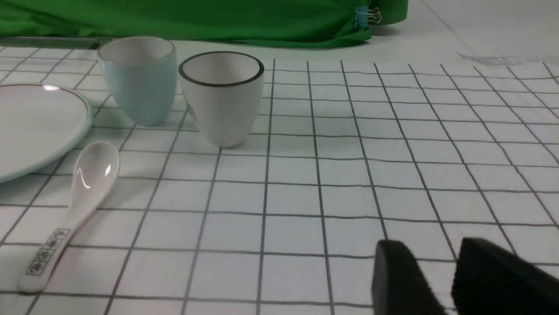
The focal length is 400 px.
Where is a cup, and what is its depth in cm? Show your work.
Location: (142, 95)
Opposite edges: (136, 36), (139, 124)
Apparent size = √((139 − 136)² + (124 − 36)²) = 88 px
Actual size ≈ 8.9 cm
Depth = focal length × actual size ÷ apparent size = 400 × 8.9 ÷ 88 = 40.5 cm
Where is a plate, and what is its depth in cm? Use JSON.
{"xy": [45, 110], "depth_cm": 42.3}
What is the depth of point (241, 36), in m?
0.613
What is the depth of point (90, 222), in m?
0.312
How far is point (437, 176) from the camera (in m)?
0.373
